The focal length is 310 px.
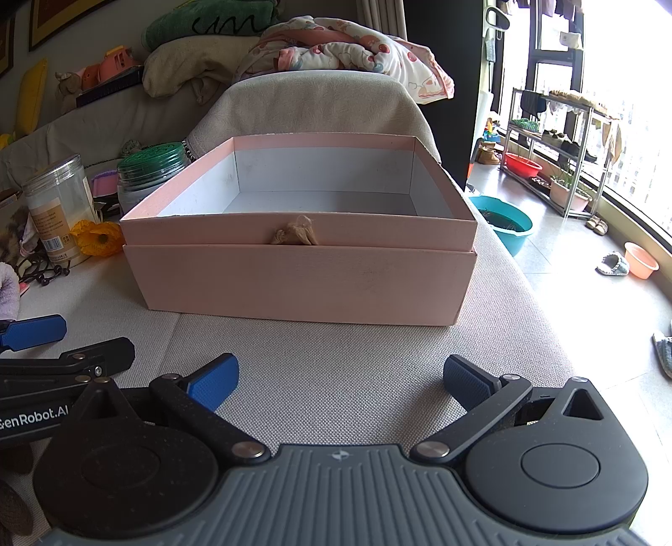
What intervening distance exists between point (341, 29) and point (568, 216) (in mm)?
1879

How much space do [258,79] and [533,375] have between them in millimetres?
449

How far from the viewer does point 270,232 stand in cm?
14.4

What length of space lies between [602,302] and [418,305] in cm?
134.6

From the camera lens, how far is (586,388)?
2.74 inches

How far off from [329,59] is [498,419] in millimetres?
588

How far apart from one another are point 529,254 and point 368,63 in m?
1.159

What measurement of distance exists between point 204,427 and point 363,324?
0.403ft

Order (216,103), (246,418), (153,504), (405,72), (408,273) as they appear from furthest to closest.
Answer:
(405,72)
(216,103)
(408,273)
(246,418)
(153,504)

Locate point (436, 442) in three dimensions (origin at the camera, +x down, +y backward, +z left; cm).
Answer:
(3.3, -5.8, -2.0)

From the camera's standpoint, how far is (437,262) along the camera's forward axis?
5.79 inches

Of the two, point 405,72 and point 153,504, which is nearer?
point 153,504

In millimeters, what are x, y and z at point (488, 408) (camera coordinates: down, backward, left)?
(32, -69, -38)

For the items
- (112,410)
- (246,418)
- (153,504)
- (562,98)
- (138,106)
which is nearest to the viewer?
(153,504)

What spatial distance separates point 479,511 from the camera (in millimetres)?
38

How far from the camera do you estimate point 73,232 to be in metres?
0.209

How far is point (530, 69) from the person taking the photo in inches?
77.54

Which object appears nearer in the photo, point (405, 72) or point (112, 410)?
point (112, 410)

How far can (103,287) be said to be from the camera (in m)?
0.201

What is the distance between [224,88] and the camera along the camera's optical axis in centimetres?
79.5

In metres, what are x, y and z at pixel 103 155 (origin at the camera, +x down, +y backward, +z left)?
(-0.489, -0.856, 0.895)

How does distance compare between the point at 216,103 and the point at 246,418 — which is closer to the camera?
the point at 246,418

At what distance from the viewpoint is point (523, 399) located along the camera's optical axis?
73mm
